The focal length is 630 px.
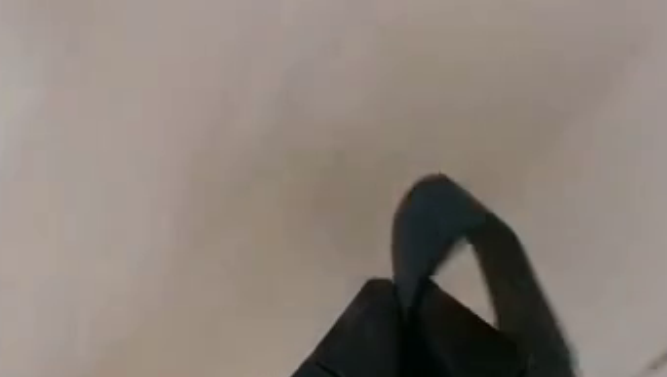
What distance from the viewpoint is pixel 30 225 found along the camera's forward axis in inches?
5.44

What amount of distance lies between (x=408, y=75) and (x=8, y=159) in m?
0.088

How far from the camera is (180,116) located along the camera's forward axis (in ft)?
0.429

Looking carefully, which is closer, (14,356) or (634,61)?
(634,61)

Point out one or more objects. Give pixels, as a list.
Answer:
- dark band (416,292)

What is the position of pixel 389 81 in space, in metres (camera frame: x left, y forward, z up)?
(-0.011, 0.126, 0.021)

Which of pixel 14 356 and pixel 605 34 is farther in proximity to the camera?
pixel 14 356

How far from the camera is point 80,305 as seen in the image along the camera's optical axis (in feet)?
0.463

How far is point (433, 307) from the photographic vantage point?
0.091 m

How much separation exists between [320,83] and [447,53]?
0.026 meters

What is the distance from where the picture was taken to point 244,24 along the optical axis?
0.126 meters

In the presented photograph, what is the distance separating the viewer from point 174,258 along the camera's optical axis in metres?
0.137

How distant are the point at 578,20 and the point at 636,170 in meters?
0.032

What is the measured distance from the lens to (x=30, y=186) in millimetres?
136

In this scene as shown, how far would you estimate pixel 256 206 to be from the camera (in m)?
0.133

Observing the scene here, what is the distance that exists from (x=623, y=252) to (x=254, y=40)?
8.6cm

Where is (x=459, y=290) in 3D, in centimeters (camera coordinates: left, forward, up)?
(-2.6, 13.4, -2.1)
